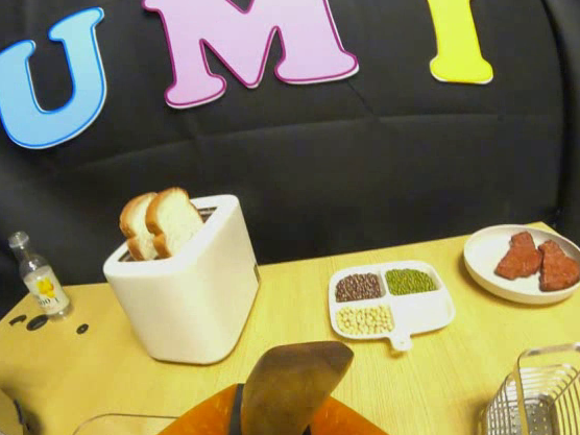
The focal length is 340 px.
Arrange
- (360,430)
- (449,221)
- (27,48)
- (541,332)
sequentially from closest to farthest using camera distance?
1. (360,430)
2. (541,332)
3. (27,48)
4. (449,221)

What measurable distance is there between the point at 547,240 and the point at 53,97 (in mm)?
963

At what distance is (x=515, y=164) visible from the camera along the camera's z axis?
68.1 centimetres

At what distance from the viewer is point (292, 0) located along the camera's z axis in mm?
497

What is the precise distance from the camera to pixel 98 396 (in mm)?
315

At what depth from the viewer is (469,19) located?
54.1cm

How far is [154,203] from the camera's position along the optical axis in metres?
0.341

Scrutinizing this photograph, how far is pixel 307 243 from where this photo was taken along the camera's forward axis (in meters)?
0.684

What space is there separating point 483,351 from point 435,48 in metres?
0.631

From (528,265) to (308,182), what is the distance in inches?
16.88

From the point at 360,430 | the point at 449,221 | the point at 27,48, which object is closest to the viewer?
the point at 360,430

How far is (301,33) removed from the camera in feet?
1.725

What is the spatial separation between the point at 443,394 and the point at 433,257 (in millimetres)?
296

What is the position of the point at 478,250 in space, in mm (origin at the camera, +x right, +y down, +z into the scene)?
(315, 57, 491)

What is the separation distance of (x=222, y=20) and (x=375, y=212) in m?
0.521

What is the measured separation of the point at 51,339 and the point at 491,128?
1.023 meters

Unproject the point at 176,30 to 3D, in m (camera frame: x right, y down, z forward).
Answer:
(-0.194, -0.388, 0.488)

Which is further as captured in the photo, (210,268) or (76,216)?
(76,216)

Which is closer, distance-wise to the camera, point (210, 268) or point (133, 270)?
point (133, 270)

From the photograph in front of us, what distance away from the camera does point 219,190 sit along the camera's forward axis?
621 millimetres

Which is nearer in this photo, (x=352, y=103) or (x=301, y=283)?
(x=301, y=283)

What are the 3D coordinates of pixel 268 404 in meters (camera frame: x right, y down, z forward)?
(-0.006, 0.066, 0.090)

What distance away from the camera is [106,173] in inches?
22.67
